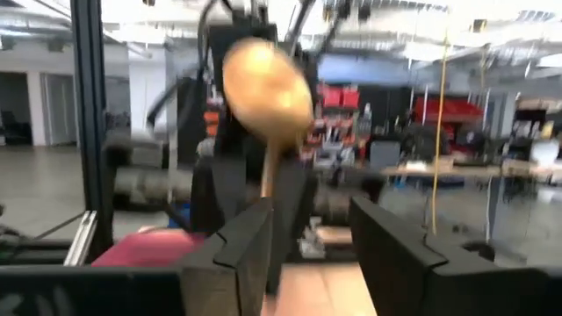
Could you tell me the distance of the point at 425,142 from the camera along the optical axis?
2.911 m

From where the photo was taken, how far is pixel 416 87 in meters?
4.848

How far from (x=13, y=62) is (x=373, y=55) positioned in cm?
571.3

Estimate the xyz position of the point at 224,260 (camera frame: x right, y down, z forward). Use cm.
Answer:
(-1.2, 2.1, 6.0)

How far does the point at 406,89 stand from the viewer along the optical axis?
4.820 metres

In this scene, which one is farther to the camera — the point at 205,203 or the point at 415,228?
the point at 205,203

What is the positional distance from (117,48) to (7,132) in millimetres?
2296

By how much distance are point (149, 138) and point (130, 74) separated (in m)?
5.148

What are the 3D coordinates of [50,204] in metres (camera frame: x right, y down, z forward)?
(-2.558, 0.489, 3.113)

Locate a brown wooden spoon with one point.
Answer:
(266, 83)

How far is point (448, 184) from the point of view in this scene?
10.568ft

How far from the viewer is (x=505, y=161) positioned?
8.170ft

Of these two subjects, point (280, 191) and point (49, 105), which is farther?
point (49, 105)

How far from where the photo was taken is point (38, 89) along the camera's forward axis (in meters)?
4.609

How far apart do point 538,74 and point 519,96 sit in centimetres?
45.2

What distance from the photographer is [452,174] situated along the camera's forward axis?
7.261 ft

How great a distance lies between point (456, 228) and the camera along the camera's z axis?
2918mm
